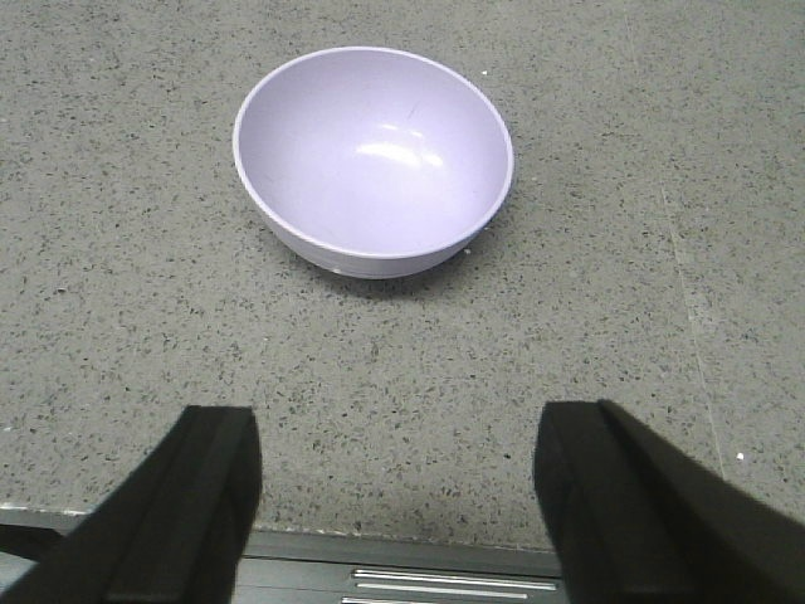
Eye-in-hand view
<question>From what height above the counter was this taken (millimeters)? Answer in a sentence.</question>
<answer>The lens's height over the counter is 274 mm.</answer>
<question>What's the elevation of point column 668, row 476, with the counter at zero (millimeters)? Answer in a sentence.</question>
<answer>Measured up from the counter, point column 668, row 476 is at 195 mm.</answer>
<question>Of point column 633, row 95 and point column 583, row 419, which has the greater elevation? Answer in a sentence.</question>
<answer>The one that's higher is point column 583, row 419.</answer>
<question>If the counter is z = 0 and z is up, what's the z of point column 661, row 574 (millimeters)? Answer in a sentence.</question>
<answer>Measured up from the counter, point column 661, row 574 is at 200 mm.</answer>
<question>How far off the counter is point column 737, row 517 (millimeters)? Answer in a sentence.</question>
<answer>Measured up from the counter, point column 737, row 517 is at 201 mm.</answer>
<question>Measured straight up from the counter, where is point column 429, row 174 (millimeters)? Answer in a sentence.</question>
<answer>Measured up from the counter, point column 429, row 174 is at 19 mm.</answer>
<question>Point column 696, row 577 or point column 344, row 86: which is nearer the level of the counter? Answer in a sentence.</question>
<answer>Of point column 696, row 577 and point column 344, row 86, point column 344, row 86 is lower.</answer>
